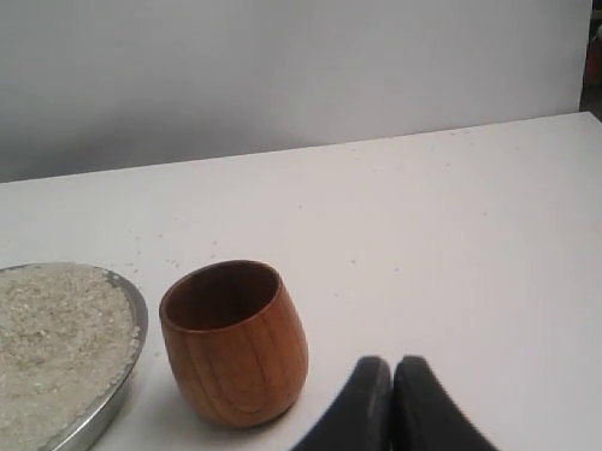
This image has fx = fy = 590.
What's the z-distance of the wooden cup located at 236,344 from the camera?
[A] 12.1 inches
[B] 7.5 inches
[A] 12.1 inches

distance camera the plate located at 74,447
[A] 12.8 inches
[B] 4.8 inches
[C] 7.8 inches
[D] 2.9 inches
[A] 12.8 inches

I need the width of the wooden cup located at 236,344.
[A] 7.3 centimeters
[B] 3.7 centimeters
[A] 7.3 centimeters

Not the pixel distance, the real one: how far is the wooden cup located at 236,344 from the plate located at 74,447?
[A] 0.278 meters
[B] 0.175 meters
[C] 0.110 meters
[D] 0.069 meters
[C] 0.110 meters

